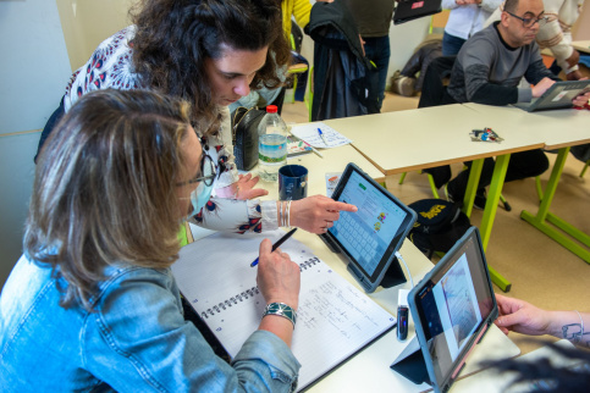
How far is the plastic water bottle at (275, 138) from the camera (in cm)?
150.5
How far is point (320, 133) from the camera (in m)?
1.856
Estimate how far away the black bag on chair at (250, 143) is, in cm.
151.0
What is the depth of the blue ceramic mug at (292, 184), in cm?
128.7
